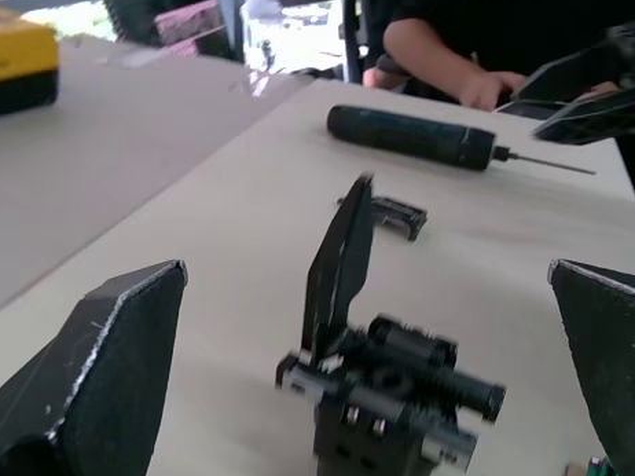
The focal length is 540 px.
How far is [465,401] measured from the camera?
0.666 ft

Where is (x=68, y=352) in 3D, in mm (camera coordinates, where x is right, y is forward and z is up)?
(-31, 68, -14)

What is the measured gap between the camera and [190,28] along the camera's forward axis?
1.078 meters

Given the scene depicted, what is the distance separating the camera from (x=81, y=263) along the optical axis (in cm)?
35.3

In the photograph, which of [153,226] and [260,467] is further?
[153,226]

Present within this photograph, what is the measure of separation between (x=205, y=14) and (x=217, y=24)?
44 mm

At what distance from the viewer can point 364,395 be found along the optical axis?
19.1 centimetres

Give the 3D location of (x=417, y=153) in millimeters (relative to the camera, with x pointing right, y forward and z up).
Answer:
(100, 547, 85)

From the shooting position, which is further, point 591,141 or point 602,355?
point 591,141

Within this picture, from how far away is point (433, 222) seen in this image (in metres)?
0.438

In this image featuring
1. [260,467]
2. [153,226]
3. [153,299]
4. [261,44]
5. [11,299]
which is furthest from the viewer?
[261,44]

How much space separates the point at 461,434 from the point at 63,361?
15.4 cm

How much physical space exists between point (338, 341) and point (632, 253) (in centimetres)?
32.4

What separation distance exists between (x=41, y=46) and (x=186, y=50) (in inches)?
21.52

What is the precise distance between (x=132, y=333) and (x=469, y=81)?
34.18 inches

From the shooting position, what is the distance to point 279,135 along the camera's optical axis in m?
0.571

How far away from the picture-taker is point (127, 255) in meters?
0.364

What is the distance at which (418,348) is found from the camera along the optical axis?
0.708ft

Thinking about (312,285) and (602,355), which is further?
(312,285)

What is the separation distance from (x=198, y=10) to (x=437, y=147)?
2.526ft

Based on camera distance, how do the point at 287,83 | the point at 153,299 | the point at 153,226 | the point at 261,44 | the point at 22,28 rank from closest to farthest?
the point at 153,299 < the point at 153,226 < the point at 22,28 < the point at 287,83 < the point at 261,44

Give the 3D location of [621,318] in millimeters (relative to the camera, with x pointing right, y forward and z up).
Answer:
(44, 77, -12)

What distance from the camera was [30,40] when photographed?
53.3 centimetres
